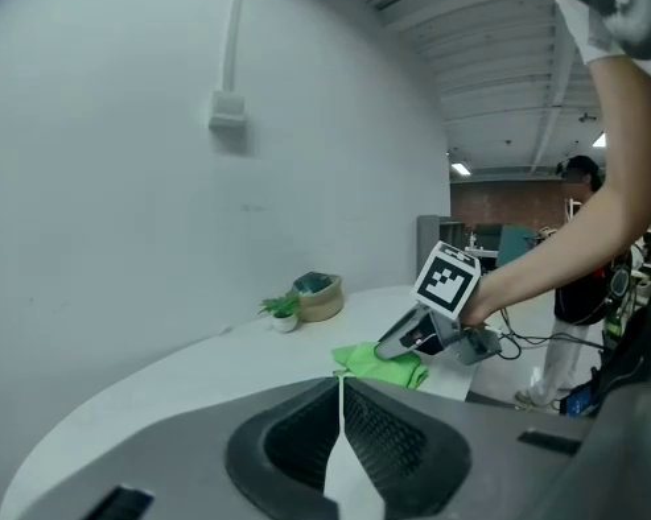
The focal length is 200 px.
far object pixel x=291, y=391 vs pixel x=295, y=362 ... pixel x=295, y=362
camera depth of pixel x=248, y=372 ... 13.2 inches
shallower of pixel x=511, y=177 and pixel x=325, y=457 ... pixel x=325, y=457
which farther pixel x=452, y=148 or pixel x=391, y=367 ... pixel x=452, y=148
